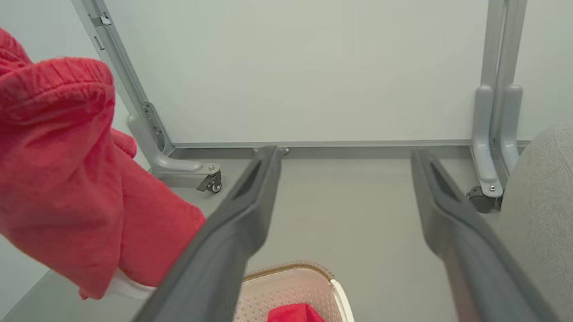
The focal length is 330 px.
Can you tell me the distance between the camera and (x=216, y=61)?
897 millimetres

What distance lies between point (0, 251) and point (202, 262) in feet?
2.681

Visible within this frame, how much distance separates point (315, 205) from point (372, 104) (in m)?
0.305

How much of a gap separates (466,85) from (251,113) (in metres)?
0.587

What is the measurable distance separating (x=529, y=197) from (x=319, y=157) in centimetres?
67.6

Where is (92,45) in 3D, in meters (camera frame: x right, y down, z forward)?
(-0.467, -0.281, 0.825)

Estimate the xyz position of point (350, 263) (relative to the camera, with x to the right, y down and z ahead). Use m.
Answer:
(0.138, 0.217, 0.704)

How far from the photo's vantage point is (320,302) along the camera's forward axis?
57.3 cm

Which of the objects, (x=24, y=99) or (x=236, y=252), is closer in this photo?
(x=236, y=252)

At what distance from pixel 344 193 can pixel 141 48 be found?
0.690 meters

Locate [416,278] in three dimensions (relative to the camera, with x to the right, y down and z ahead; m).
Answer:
(0.256, 0.233, 0.638)

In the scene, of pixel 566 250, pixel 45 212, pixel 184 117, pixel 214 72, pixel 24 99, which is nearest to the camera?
pixel 24 99

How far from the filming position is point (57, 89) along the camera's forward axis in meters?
0.177

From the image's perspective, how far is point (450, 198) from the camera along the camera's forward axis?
84mm

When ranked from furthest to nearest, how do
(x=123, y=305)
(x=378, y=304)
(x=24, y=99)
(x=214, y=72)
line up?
(x=214, y=72) → (x=123, y=305) → (x=378, y=304) → (x=24, y=99)

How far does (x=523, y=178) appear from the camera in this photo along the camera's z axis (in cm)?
42.6

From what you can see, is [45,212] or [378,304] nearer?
[45,212]

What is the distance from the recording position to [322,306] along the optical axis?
22.59 inches

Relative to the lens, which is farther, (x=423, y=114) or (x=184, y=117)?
(x=184, y=117)

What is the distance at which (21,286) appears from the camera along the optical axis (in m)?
0.725

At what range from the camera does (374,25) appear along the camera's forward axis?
28.09 inches

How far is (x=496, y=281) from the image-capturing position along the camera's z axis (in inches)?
2.46

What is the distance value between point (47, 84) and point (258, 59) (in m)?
0.722
